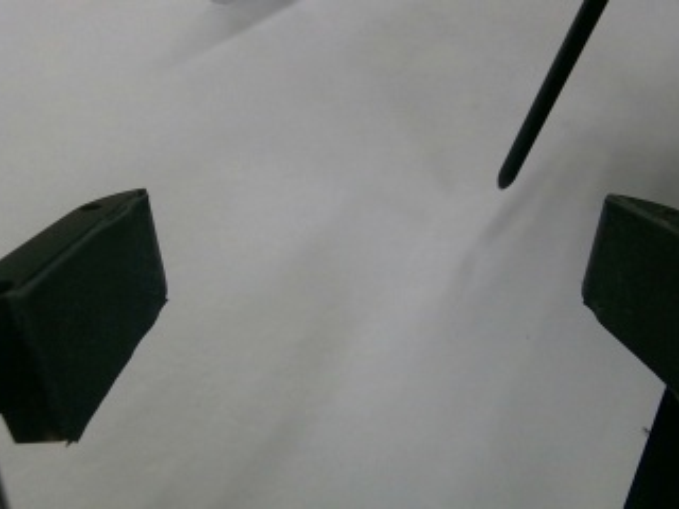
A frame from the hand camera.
Input: distance camera pixel x=109, y=474
(in centimetres) Tell me briefly.
Output: Pixel x=109, y=474 sits about 14.8 centimeters away.
Input: distance camera pixel x=219, y=382
(in centimetres) Tell me briefly.
Output: Pixel x=219, y=382 sits about 16.9 centimeters away.
Input: distance camera pixel x=272, y=217
(in centimetres) Tell me briefly.
Output: Pixel x=272, y=217 sits about 20.9 centimeters away.
Input: distance camera pixel x=368, y=308
(in centimetres) Tell me briefly.
Output: Pixel x=368, y=308 sits about 19.6 centimeters away.
